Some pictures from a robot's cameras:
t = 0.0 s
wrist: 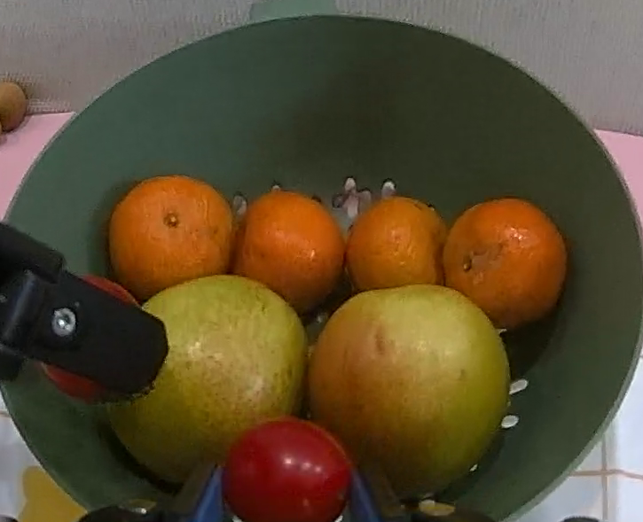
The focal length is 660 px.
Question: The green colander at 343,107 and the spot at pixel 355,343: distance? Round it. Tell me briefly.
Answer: I'd say 10 centimeters.

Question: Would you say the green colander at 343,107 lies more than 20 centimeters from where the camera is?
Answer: Yes.

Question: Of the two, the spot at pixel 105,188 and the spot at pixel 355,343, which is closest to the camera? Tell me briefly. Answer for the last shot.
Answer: Should be the spot at pixel 355,343.

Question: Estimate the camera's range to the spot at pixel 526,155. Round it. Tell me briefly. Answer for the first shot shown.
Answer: Maybe 22 centimeters.

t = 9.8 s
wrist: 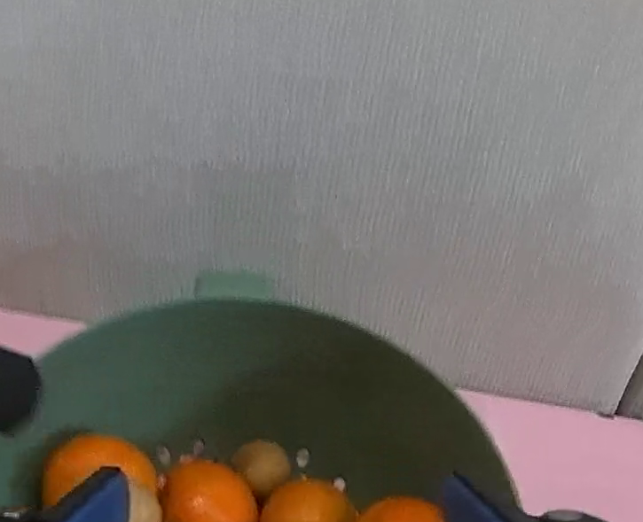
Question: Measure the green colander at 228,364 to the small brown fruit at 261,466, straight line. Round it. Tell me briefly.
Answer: They're about 4 centimeters apart.

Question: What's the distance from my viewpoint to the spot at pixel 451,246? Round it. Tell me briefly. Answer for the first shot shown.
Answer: Estimated at 21 centimeters.

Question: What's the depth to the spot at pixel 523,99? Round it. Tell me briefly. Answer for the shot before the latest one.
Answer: Somewhere near 21 centimeters.

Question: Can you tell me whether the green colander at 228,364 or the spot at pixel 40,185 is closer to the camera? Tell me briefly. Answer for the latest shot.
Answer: The green colander at 228,364 is nearer the lens.

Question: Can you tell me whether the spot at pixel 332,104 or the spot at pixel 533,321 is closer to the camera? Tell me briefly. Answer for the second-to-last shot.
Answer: The spot at pixel 533,321, I think.

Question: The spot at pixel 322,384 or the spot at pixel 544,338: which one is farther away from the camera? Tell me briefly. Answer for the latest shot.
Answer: The spot at pixel 544,338 lies farther out.

